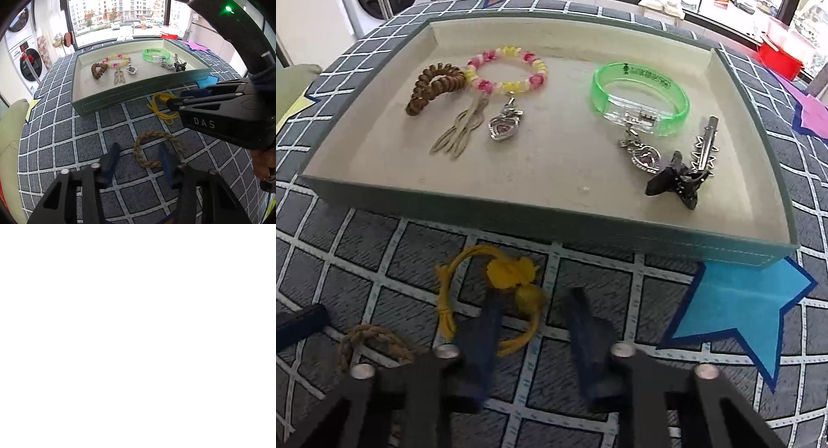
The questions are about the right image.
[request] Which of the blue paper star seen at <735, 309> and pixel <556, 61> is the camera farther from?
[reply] pixel <556, 61>
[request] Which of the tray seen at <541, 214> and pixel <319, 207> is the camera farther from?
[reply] pixel <319, 207>
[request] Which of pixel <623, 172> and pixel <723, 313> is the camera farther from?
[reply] pixel <623, 172>
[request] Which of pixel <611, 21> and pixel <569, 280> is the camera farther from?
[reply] pixel <611, 21>
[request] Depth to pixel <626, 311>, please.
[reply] approximately 12.9 centimeters
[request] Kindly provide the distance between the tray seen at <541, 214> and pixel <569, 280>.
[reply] approximately 3.8 centimeters
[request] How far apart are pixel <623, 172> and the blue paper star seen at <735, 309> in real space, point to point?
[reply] approximately 10.3 centimeters
